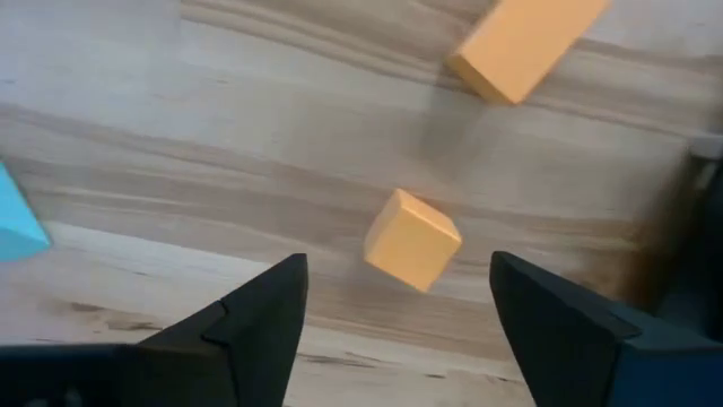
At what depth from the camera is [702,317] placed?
0.567 feet

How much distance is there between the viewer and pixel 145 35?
162mm

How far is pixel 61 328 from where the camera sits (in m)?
0.202

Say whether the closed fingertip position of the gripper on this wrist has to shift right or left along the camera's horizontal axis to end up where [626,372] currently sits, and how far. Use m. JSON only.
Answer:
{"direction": "right", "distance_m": 0.031}

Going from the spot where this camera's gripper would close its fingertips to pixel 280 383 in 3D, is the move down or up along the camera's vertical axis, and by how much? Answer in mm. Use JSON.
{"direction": "down", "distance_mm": 22}

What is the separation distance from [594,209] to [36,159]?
10.80 inches

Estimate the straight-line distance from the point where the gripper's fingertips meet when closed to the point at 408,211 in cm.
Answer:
4.4

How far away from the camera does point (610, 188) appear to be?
175 mm

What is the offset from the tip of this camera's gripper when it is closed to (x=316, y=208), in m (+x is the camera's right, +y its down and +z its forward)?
(-0.036, -0.016, 0.072)

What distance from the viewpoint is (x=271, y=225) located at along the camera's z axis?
184 millimetres

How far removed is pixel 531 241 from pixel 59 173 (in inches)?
9.34

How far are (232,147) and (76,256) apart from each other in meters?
0.105

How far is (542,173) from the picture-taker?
17.5 centimetres

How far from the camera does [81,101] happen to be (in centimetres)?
17.0

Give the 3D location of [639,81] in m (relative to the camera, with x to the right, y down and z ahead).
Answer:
(0.121, -0.055, 0.162)

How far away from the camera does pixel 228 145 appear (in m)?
0.174

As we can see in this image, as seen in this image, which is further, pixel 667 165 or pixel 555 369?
pixel 667 165

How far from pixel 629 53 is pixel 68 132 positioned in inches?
10.27

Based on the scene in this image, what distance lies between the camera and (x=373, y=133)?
171 millimetres

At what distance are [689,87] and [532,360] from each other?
6.22 inches

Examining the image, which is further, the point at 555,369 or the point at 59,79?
the point at 59,79

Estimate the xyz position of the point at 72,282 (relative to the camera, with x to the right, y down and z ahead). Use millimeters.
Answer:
(-159, 42, 195)

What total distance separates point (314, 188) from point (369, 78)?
5.7 centimetres

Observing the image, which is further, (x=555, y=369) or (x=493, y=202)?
(x=493, y=202)

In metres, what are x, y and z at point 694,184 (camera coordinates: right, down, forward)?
(0.156, -0.009, 0.174)
